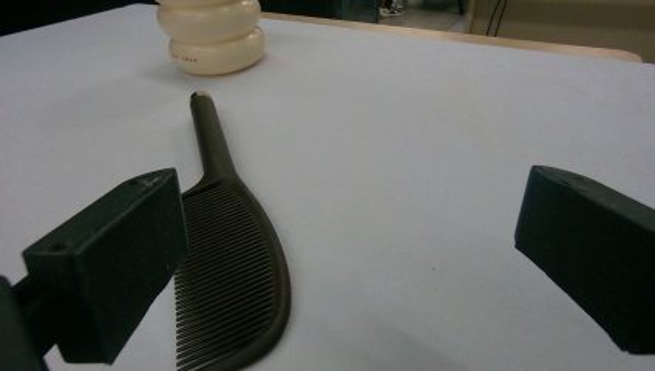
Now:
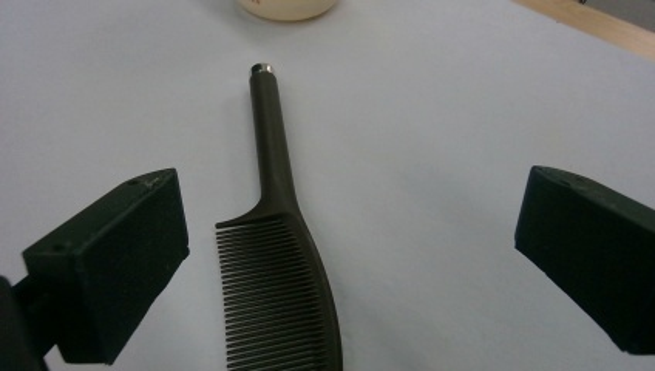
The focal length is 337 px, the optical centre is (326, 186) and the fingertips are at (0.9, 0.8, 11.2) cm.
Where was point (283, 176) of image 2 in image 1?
[222, 157]
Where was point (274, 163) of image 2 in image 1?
[213, 149]
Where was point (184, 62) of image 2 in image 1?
[134, 111]
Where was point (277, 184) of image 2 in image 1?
[215, 161]
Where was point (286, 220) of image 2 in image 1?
[227, 184]
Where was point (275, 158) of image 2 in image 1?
[214, 146]
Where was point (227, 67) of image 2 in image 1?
[171, 108]
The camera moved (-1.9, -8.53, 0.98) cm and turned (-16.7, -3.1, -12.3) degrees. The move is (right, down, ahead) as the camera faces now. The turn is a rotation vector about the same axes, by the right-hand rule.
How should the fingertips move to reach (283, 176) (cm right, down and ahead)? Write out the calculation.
Same point in image 1: (222, 157)
Lens distortion: small
Without the rotation = (222, 157) rotated by (16.7, 3.1, 12.3) degrees = (254, 33)
Parallax in y = 33 - 176 = -143 px
Pixels from centre = 33 - 186 = -153 px
Depth = (focal length × move down - pixels from centre × move ahead) / parallax = (337 × (-8.53) - (-153) × 0.98) / (-143) = (-2874.61 - (-149.94)) / (-143) = -2724.67 / (-143) = 19.1 cm
Right of the camera = (x - centre x) × depth / focal length = (283 - 326) × 19.1 / 337 = -2.4 cm
Down from the camera = (y - centre y) × depth / focal length = (176 - 186) × 19.1 / 337 = -0.6 cm
From the fingertips = (right, down, depth) - fingertips = (-2.4, -0.6, 19.1) - (0.9, 0.8, 11.2) = (-3.3, -1.4, 7.9) cm
Between the fingers? no
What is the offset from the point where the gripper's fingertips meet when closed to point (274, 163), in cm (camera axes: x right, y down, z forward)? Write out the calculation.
Same point in image 1: (213, 149)
Lens distortion: small
Without the rotation = (213, 149) rotated by (16.7, 3.1, 12.3) degrees = (246, 21)
Parallax in y = 21 - 163 = -142 px
Pixels from centre = 21 - 186 = -165 px
Depth = (focal length × move down - pixels from centre × move ahead) / parallax = (337 × (-8.53) - (-165) × 0.98) / (-142) = (-2874.61 - (-161.7)) / (-142) = -2712.91 / (-142) = 19.1 cm
Right of the camera = (x - centre x) × depth / focal length = (274 - 326) × 19.1 / 337 = -2.9 cm
Down from the camera = (y - centre y) × depth / focal length = (163 - 186) × 19.1 / 337 = -1.3 cm
From the fingertips = (right, down, depth) - fingertips = (-2.9, -1.3, 19.1) - (0.9, 0.8, 11.2) = (-3.8, -2.1, 7.9) cm
Between the fingers? no
